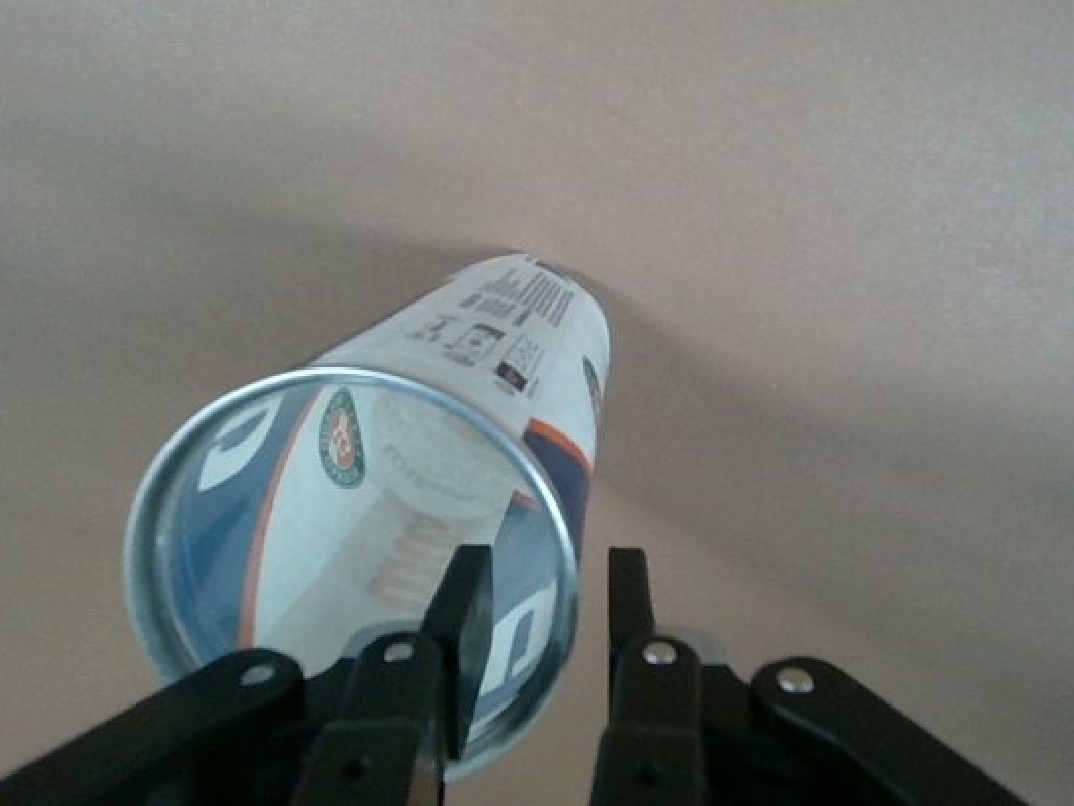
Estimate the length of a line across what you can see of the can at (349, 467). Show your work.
Physical size ≈ 7.0 cm
Endpoints: (197, 414), (580, 548)
Apparent size = √((580 - 197)² + (548 - 414)²) = 406 px
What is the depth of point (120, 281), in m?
0.333
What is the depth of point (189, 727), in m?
0.098
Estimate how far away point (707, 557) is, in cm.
34.6
